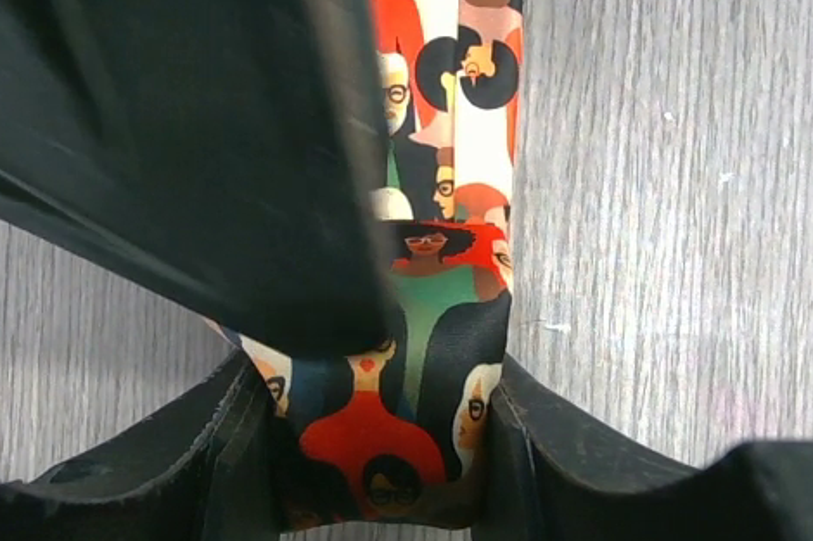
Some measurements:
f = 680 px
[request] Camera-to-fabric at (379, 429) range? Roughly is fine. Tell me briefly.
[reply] About 10 cm from the camera.
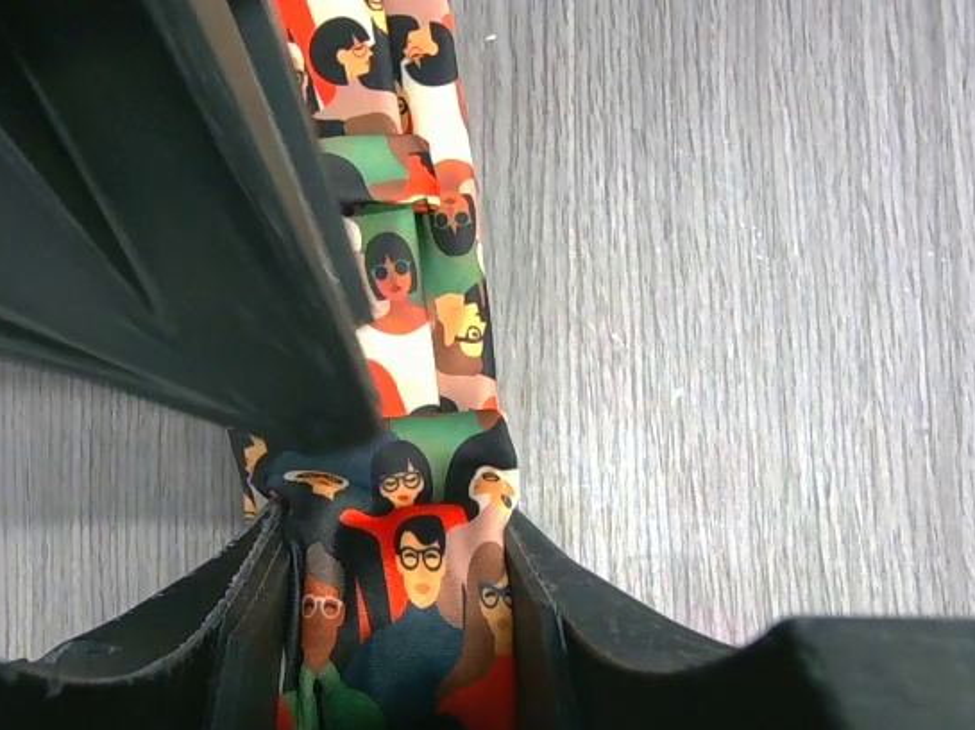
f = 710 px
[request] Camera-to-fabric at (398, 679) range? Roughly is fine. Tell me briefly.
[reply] About 11 cm from the camera.
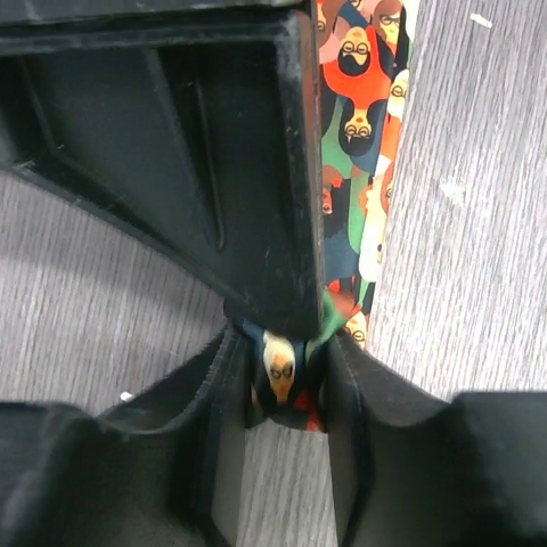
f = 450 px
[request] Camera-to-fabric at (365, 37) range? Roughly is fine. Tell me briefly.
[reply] About 14 cm from the camera.
